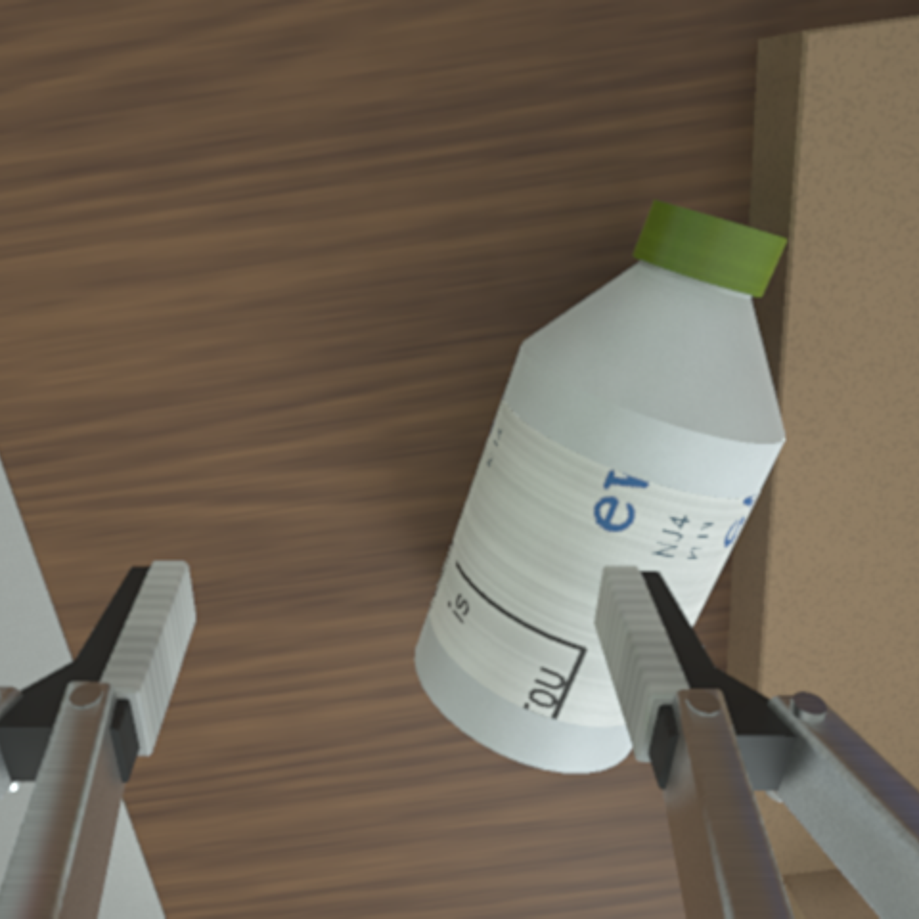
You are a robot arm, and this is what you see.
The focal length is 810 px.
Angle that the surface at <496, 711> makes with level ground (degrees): 30 degrees
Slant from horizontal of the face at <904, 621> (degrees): 0 degrees
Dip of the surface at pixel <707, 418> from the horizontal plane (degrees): 36 degrees
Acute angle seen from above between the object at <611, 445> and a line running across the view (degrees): 72 degrees
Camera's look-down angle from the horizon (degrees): 66 degrees
